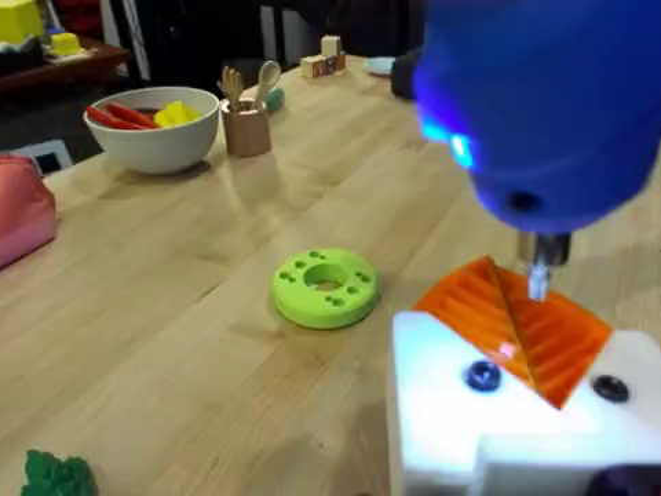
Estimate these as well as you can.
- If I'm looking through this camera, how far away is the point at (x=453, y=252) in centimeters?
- I'd estimate 48.3 cm.
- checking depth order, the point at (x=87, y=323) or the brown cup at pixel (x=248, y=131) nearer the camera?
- Should be the point at (x=87, y=323).
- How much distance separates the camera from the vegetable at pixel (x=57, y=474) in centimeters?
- Roughly 28.3 cm.
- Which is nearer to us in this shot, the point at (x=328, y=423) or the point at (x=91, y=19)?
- the point at (x=328, y=423)
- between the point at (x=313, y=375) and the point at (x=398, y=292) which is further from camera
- The point at (x=398, y=292), it's more distant.
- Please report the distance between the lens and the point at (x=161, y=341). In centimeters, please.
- Looks like 40.0 cm.
